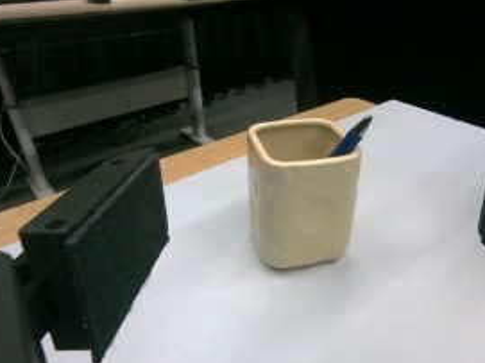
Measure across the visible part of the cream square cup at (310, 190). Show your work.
Actual size ≈ 12.8 cm
Edge pixels: (308, 118), (313, 263)
Size in the image = √((313 - 308)² + (263 - 118)²) = 145 px
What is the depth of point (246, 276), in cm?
33.6
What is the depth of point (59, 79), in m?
1.767
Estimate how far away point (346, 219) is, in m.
0.322
